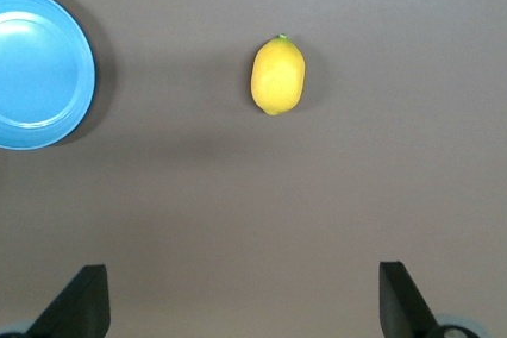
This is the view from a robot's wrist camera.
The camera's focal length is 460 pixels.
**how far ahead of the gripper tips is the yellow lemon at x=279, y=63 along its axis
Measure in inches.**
13.8 in

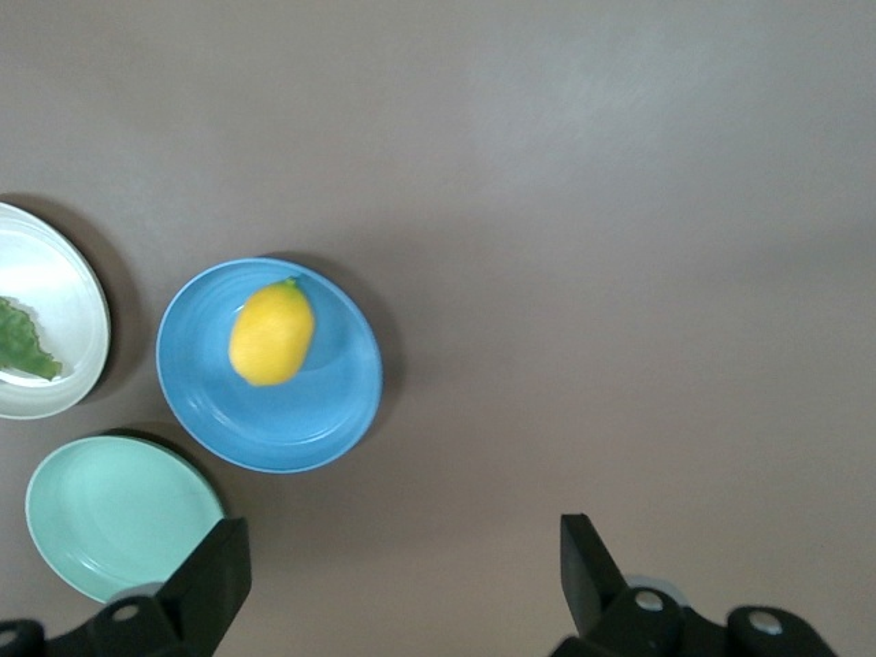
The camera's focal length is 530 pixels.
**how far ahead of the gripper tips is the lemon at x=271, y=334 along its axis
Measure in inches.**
10.2 in

